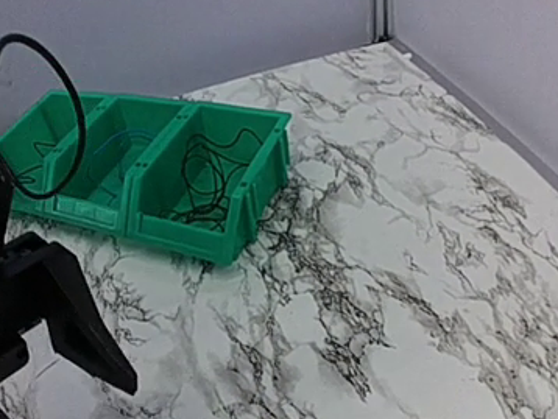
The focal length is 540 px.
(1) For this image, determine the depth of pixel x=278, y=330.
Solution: Roughly 18.7in from the viewpoint.
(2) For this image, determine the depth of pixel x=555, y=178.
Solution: Roughly 23.3in from the viewpoint.
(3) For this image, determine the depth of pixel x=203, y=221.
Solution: Roughly 22.7in from the viewpoint.
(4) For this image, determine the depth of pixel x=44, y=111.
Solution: Roughly 27.1in from the viewpoint.
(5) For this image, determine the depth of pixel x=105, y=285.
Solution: Roughly 20.9in from the viewpoint.
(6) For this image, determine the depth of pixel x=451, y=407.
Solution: Roughly 15.8in from the viewpoint.
